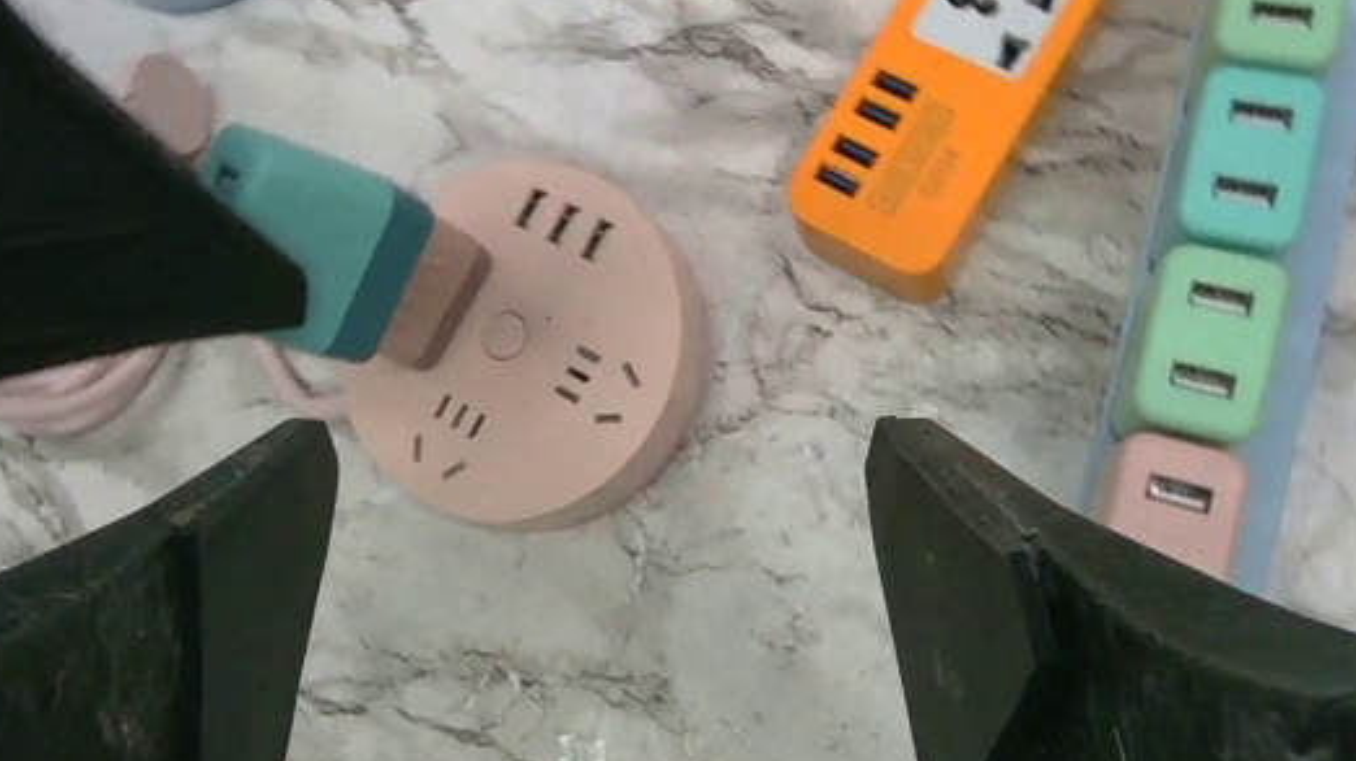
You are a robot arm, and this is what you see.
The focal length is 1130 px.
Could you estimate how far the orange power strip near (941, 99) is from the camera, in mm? Depth: 308 mm.
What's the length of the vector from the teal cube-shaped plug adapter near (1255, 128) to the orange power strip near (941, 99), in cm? Around 8.6 cm.
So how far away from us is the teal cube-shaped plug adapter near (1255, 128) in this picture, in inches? The camera is 9.5 in from the teal cube-shaped plug adapter near (1255, 128).
